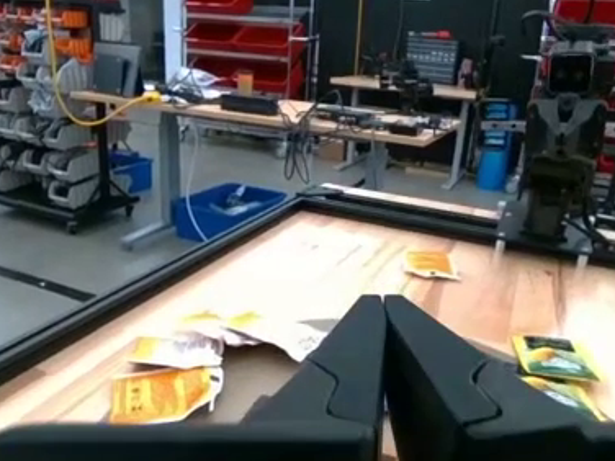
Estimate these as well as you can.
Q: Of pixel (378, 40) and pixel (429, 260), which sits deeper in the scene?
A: Pixel (378, 40)
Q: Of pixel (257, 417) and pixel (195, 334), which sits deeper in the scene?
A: Pixel (195, 334)
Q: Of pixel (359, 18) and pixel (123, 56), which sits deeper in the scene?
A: Pixel (359, 18)
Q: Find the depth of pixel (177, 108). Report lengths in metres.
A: ~2.35 m
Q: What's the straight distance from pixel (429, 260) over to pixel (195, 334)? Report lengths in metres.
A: ~0.33 m
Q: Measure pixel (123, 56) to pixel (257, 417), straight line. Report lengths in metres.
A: ~2.75 m
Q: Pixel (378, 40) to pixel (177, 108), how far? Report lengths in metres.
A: ~2.96 m
